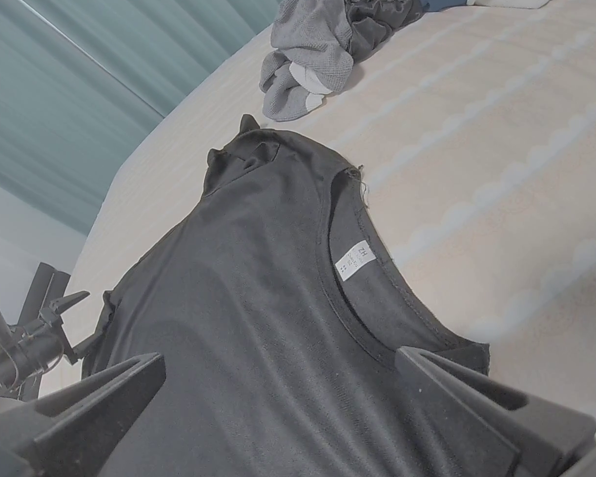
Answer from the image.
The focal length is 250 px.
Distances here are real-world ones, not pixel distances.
The straight-line distance between the point at (148, 24) and the point at (328, 80) is 143.3 cm.
The straight-line distance between the point at (146, 368) and the point at (393, 228) is 18.4 cm.
The straight-line distance between the point at (57, 257) and the point at (245, 389) is 271.5 cm.
The photo places the point at (245, 389) at a depth of 19.0 cm.
